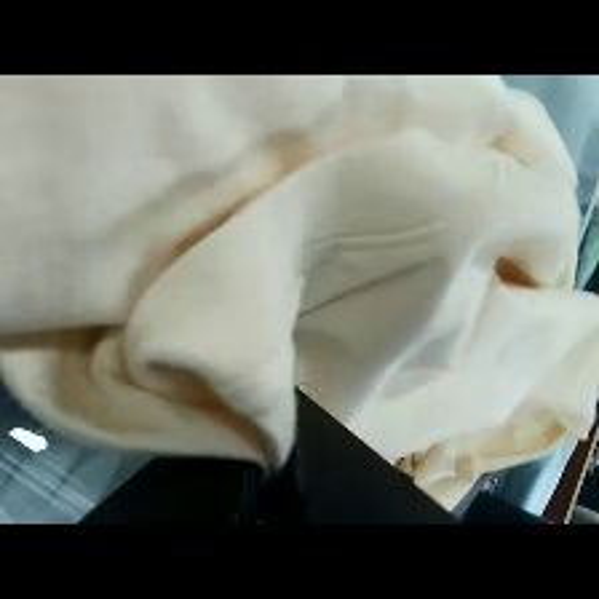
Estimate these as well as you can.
the surface at (541,485) distance to camera = 685 mm
the surface at (541,485)–the surface at (506,482) distance = 52 mm
depth to the surface at (506,482) = 662 mm
